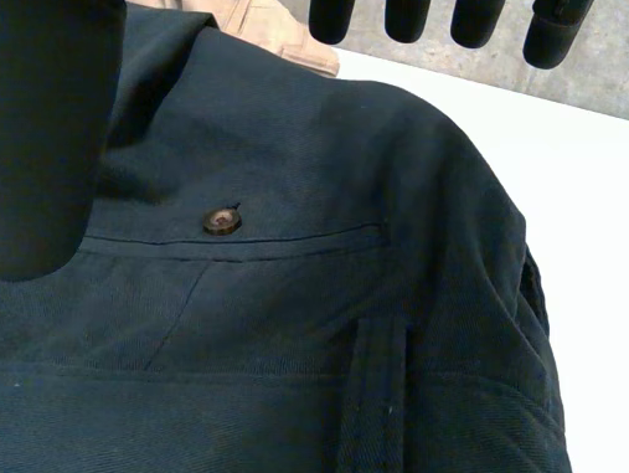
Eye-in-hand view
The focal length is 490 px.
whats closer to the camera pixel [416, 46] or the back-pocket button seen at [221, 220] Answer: the back-pocket button seen at [221, 220]
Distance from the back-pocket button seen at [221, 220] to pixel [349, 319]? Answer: roughly 7.5 cm
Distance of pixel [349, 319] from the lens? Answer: roughly 15.5 cm
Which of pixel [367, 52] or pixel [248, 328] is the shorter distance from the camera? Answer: pixel [248, 328]
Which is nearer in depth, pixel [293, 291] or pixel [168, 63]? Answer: pixel [293, 291]
